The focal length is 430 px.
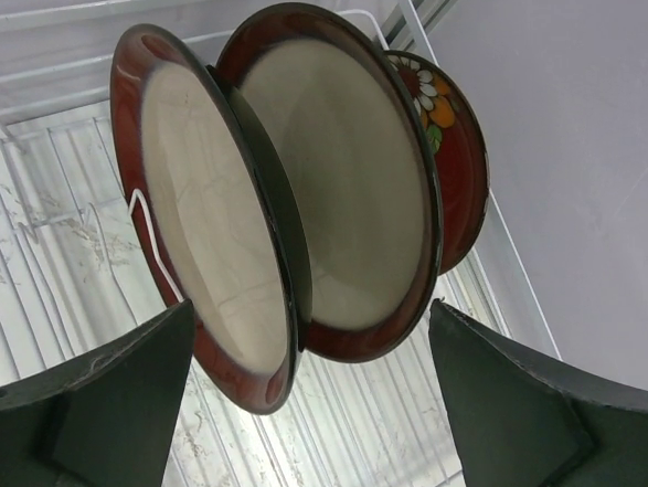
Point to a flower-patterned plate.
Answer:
(458, 141)

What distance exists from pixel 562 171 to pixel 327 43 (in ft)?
0.77

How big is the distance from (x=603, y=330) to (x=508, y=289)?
85 millimetres

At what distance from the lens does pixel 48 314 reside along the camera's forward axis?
29.7cm

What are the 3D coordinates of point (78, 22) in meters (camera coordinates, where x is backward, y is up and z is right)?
(-0.248, 0.128, -0.142)

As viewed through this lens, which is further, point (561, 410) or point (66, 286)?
point (66, 286)

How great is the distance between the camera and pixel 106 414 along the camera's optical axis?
86mm

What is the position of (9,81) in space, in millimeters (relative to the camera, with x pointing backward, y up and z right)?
(-264, 101, -195)

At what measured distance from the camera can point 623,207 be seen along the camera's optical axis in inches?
12.32

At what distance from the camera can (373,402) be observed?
1.191 ft

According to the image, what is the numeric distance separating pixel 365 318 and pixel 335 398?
5.49 inches

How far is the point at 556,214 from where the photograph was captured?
36.4 cm

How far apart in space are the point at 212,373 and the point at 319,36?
0.665 ft

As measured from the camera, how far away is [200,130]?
7.90 inches

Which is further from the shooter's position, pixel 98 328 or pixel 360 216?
pixel 98 328

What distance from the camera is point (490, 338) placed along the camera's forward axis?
0.346ft

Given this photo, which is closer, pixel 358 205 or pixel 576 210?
pixel 358 205

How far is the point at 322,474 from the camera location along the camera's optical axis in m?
0.34
